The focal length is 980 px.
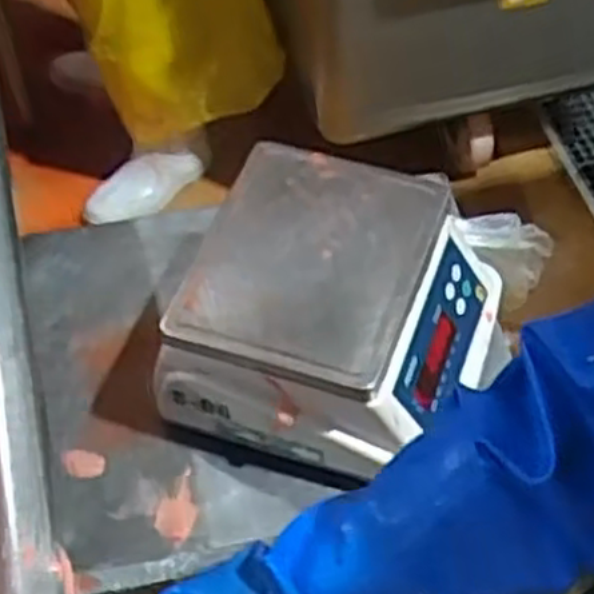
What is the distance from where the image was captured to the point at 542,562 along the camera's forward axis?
1.304 feet

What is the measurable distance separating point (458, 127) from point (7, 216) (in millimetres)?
1214

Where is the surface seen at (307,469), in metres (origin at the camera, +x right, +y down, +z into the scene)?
(0.009, 0.146, 0.819)

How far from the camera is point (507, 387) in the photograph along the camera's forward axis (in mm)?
420

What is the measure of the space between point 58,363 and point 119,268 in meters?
0.11

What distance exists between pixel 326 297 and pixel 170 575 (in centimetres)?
24.4

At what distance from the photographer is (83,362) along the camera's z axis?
0.91 metres

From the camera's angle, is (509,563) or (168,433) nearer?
(509,563)

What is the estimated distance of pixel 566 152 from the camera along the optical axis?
194.9 centimetres

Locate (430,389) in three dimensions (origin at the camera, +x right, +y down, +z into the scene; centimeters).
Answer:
(11.0, 7.6, 79.8)

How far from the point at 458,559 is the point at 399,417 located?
1.115ft

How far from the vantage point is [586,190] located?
194.6 cm

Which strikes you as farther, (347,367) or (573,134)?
(573,134)

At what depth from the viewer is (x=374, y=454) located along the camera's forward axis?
765 millimetres

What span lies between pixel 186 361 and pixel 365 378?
148 mm

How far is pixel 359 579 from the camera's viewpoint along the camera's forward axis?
410 millimetres

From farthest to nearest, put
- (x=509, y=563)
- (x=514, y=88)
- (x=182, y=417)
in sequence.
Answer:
1. (x=514, y=88)
2. (x=182, y=417)
3. (x=509, y=563)

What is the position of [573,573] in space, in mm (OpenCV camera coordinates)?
(117, 116, 396)

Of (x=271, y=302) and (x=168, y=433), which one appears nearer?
(x=271, y=302)

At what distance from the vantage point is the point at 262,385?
753 mm

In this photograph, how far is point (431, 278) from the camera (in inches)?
31.67

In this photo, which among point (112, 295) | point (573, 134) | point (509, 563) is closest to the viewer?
point (509, 563)

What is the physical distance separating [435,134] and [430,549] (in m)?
1.49
